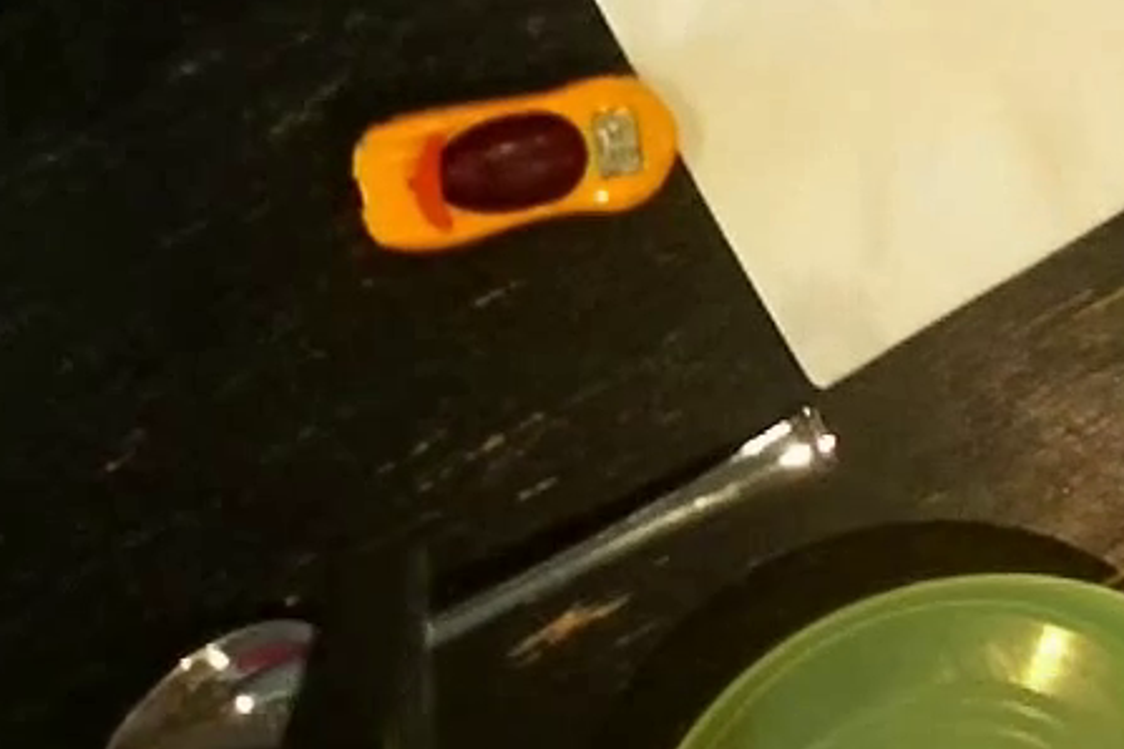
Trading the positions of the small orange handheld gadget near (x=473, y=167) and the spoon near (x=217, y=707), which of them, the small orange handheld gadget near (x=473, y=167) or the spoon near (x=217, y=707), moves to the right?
the spoon
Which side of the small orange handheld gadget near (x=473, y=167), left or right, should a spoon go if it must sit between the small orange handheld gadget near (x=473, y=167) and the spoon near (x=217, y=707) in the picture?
left
